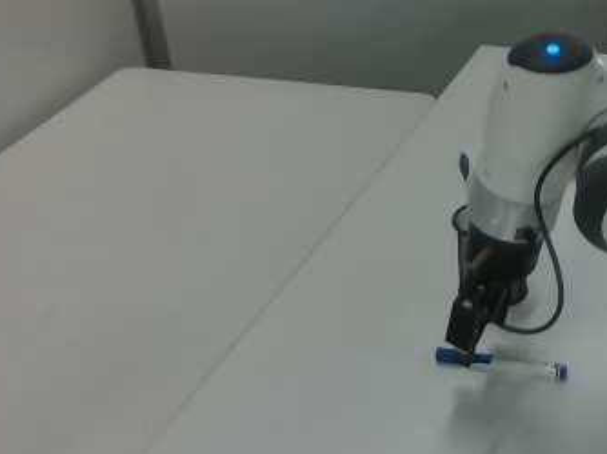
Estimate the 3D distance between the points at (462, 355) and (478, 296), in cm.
7.9
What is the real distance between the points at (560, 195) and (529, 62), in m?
0.137
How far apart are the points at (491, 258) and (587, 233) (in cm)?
14.4
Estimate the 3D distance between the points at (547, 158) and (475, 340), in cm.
22.4
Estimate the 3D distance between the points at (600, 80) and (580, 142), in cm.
5.7
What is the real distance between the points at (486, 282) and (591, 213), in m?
0.188
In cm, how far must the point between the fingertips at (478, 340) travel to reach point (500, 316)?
3.9
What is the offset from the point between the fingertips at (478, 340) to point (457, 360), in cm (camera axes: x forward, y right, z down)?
-4.0, -2.5, 2.1
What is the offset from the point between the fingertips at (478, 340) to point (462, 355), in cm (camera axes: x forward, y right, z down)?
-5.0, -2.0, 1.5
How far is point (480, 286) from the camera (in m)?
1.077
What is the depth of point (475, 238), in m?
1.052
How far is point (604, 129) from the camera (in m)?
0.933
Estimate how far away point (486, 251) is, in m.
1.049
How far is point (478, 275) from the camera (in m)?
1.071
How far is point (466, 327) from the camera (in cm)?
107.6
